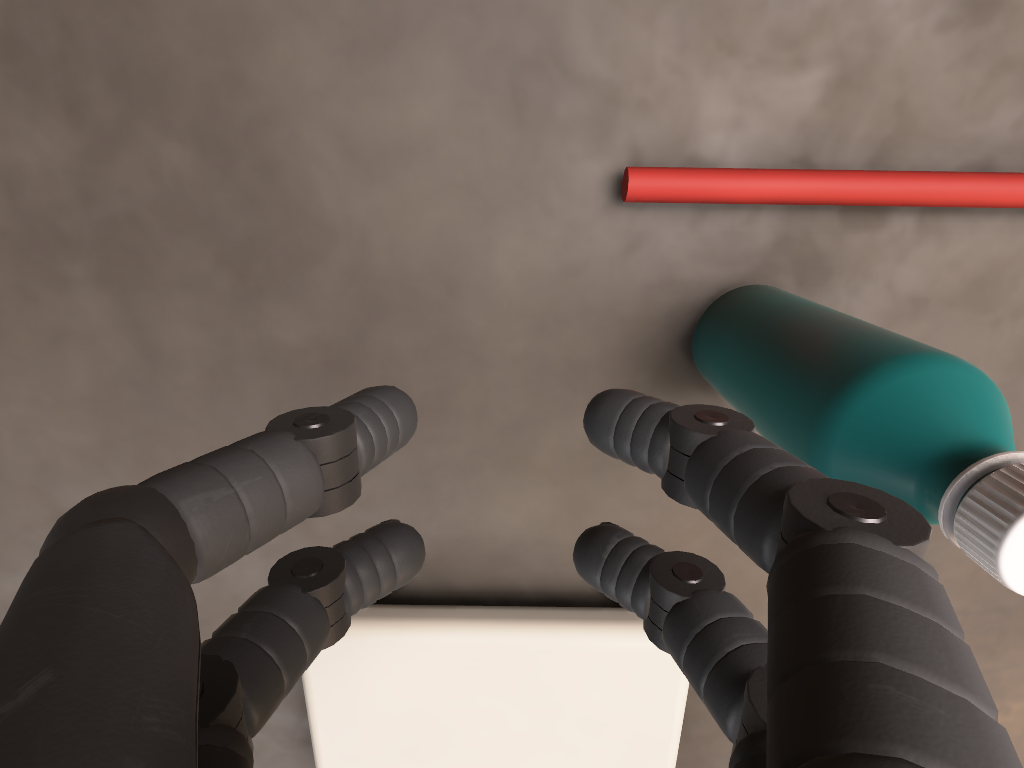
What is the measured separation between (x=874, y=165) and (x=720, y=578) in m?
0.246

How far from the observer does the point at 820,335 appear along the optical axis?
19.6cm

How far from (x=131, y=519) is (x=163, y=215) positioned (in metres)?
0.257

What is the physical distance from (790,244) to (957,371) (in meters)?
0.137

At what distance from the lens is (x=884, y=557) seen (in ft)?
0.213

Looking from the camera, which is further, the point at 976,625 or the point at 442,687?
the point at 976,625

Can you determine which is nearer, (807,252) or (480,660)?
(807,252)

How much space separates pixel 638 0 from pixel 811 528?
25.4 cm

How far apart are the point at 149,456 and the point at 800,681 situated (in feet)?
1.178

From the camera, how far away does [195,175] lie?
266 mm

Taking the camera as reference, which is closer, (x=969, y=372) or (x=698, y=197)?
(x=969, y=372)

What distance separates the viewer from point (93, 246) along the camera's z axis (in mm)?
278

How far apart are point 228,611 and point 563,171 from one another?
34.2 centimetres

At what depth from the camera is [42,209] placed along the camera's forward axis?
10.70 inches

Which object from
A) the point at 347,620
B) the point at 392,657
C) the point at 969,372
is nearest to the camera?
the point at 347,620

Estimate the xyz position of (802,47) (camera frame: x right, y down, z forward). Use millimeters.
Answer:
(132, -153, 247)

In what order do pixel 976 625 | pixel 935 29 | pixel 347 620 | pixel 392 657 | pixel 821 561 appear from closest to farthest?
pixel 821 561 → pixel 347 620 → pixel 935 29 → pixel 392 657 → pixel 976 625

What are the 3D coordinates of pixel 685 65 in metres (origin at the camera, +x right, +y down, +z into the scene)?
(0.080, -0.146, 0.250)

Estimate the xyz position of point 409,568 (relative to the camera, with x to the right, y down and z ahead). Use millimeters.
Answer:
(-25, 44, 131)

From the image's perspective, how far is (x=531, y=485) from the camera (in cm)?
32.4

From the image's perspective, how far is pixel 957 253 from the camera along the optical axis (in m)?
0.278

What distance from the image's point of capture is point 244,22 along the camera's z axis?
0.244 metres

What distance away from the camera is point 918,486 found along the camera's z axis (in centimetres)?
15.0
